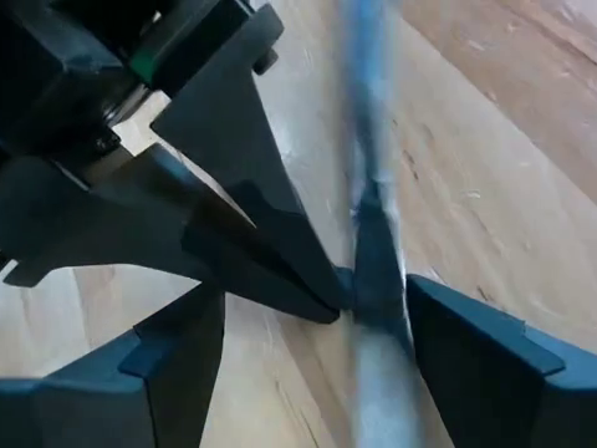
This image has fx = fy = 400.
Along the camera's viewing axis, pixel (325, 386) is 0.107 metres out.
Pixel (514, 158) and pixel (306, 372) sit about 0.075 metres from each other.
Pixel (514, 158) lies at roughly 0.097 metres from the camera.
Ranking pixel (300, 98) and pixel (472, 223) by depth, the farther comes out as pixel (300, 98).
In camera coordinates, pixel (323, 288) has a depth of 0.109 metres.
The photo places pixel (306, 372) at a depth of 0.110 metres.
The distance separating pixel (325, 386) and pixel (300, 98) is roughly 0.086 metres.
